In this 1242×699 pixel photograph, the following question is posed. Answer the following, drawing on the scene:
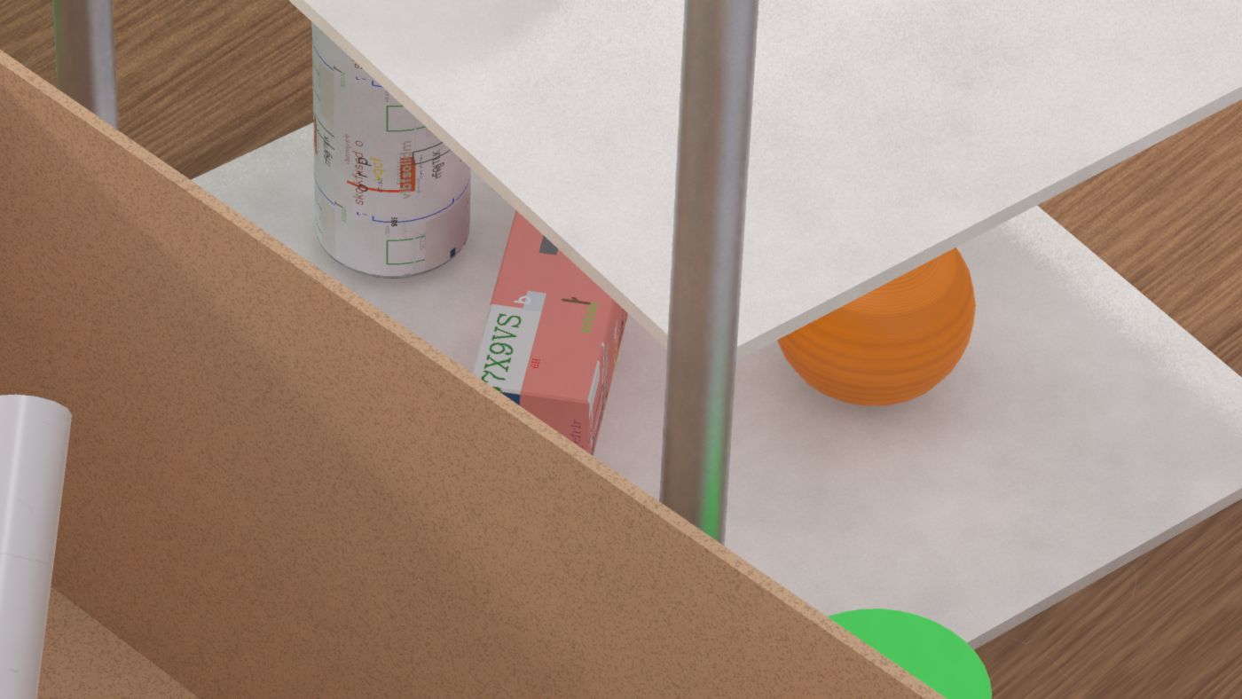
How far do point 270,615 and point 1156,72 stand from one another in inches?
12.36

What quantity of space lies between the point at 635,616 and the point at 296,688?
19.0 centimetres

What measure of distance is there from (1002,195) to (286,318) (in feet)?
0.708

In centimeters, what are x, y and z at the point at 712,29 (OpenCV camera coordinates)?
(2.4, -8.4, 137.3)

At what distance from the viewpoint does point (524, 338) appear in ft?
5.571

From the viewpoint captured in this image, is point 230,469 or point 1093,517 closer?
point 230,469

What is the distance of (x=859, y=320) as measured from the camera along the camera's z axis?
1690mm

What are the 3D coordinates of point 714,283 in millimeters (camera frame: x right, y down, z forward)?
(26, -18, 1437)

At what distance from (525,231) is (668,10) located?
0.170 metres

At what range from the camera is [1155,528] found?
66.79 inches

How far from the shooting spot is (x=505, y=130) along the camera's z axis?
60.70 inches

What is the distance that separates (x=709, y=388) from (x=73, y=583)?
11.10 inches

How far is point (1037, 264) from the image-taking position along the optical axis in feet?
5.858

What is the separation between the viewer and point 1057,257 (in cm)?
178.9

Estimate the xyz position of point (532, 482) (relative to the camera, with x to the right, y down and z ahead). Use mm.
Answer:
(-24, 36, 1431)

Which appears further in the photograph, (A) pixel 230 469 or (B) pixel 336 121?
(B) pixel 336 121

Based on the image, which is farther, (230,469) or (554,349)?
(554,349)

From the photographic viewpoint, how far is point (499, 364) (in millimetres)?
1689

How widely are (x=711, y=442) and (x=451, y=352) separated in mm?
279

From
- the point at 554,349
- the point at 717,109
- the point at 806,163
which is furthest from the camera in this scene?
the point at 554,349

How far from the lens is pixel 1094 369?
5.739 feet

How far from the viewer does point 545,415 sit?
1.685 metres

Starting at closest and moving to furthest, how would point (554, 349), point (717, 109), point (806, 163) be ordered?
point (717, 109)
point (806, 163)
point (554, 349)
